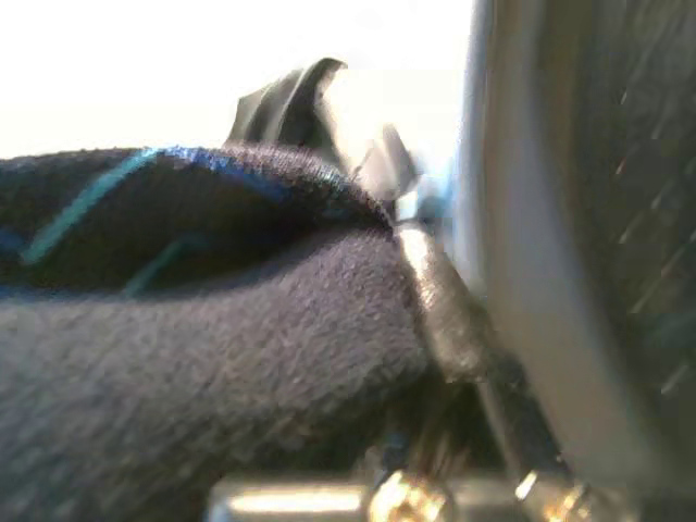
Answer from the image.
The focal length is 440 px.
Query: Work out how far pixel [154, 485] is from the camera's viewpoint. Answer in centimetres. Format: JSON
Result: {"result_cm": 6.5}
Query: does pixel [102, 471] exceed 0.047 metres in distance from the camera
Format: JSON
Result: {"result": true}
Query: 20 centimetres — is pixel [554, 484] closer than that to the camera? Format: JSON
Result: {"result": true}
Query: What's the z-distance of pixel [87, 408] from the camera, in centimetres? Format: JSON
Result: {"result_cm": 8.9}
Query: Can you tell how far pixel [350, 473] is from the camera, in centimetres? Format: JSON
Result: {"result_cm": 6.8}
